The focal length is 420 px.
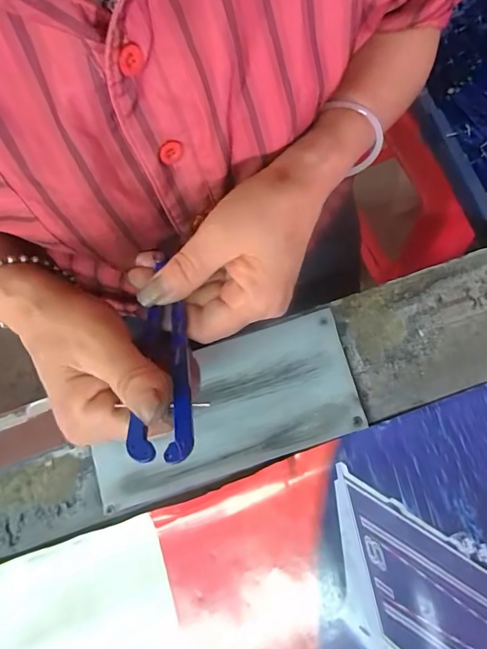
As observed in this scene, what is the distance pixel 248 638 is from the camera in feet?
0.962

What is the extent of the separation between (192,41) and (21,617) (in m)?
0.371

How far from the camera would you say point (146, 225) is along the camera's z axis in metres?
0.248

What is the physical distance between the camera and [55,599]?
1.035 ft

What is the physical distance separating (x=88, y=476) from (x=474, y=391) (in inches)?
11.55

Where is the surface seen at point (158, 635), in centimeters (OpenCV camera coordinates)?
(-5.3, 20.7, 30.3)

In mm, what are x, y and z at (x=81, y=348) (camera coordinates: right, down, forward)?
(-76, 11, 217)

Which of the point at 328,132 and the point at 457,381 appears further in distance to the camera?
the point at 457,381

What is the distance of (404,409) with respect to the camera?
30.7cm

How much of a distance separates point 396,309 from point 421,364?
0.047m

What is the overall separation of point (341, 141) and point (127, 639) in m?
0.356

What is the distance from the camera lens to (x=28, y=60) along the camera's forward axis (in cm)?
17.7

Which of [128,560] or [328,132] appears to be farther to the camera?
[128,560]

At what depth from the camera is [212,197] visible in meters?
0.250

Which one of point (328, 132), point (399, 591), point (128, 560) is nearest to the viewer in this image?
point (328, 132)

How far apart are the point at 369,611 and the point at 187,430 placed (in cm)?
19.4

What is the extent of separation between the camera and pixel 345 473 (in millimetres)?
301

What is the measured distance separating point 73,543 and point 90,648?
0.068 m

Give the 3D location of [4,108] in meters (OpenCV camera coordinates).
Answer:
(-0.095, -0.089, 0.182)

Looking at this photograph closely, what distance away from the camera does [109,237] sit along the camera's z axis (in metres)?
0.248

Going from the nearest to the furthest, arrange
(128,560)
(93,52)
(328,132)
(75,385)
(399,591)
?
(93,52)
(75,385)
(328,132)
(399,591)
(128,560)

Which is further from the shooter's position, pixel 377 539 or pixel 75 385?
pixel 377 539

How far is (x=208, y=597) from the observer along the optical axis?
30.3 cm
